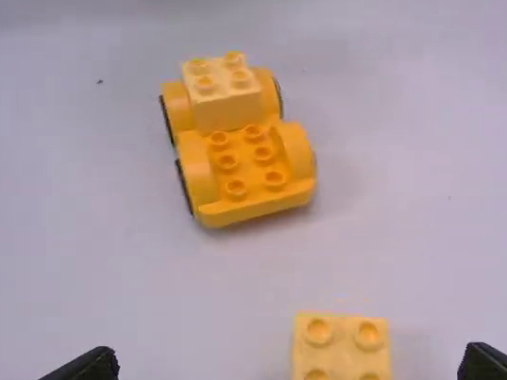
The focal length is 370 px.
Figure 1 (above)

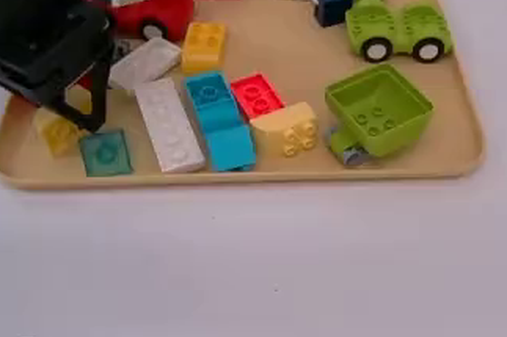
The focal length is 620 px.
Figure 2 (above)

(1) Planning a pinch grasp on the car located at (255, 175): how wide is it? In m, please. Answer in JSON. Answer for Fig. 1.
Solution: {"value_m": 0.052}
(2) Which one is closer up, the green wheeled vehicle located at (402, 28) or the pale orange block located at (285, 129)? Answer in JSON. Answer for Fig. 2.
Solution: {"value": "pale orange block"}
